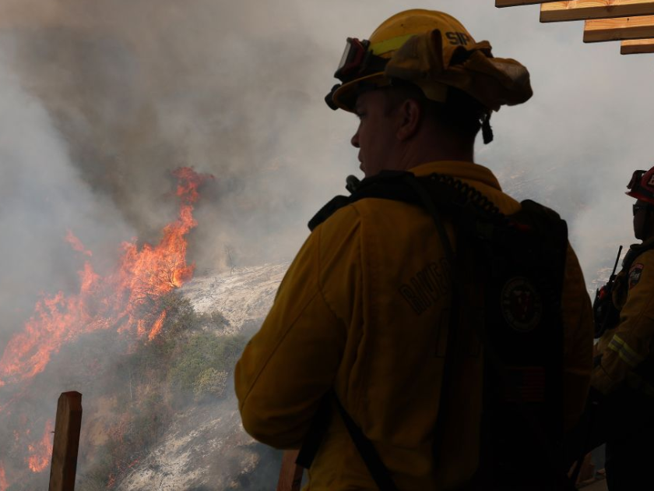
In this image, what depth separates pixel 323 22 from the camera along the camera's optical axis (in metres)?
11.9

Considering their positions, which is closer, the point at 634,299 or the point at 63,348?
the point at 634,299

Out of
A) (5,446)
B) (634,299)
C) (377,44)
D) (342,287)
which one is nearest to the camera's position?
(342,287)

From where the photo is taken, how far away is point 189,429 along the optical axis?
11.5m

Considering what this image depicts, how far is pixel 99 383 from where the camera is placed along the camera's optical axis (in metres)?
11.9

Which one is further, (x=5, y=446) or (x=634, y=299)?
(x=5, y=446)

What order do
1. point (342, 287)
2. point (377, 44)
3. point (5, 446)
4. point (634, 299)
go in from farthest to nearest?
1. point (5, 446)
2. point (634, 299)
3. point (377, 44)
4. point (342, 287)

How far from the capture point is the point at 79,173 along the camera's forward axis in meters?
11.9

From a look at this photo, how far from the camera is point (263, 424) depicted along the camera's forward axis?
1020 mm

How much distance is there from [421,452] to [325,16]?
1180 centimetres

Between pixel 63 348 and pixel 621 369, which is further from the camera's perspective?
pixel 63 348

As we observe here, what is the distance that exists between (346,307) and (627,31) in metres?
2.70

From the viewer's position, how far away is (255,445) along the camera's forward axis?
11200mm

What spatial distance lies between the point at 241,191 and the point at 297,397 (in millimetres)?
11576

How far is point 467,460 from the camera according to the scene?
1076mm

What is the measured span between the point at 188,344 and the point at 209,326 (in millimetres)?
521

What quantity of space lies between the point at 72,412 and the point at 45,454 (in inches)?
440

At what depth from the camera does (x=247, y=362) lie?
3.39ft

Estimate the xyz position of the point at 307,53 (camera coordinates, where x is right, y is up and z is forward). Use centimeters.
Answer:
(-38, 367, 1215)

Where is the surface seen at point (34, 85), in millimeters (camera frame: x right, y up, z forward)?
(-5445, 2978, 11798)

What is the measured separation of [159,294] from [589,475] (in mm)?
9016

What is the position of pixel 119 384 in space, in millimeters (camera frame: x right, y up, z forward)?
(-3944, -2640, 12044)

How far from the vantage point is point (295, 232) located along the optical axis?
39.9 feet
